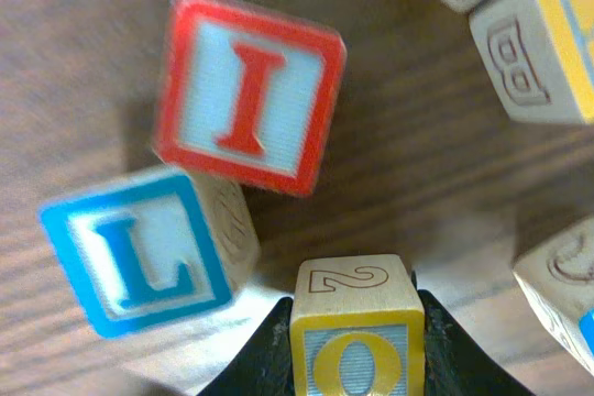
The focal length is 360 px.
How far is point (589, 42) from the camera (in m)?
0.066
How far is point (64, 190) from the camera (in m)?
0.096
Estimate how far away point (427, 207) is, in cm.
10.3
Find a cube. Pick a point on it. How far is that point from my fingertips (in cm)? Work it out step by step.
Where the fingertips would meet: pixel (347, 327), depth ~ 9.5 cm
Cube: pixel (152, 235), depth ~ 6.9 cm
Ahead = object depth - fingertip depth = 6.9 - 9.5 = -2.6 cm
Right of the fingertips ~ -3.8 cm
Down from the fingertips ~ -2.7 cm
Straight-line distance = sqrt(ahead**2 + right**2 + down**2) = sqrt((-2.6)**2 + (-3.8)**2 + (-2.7)**2) = 5.3 cm
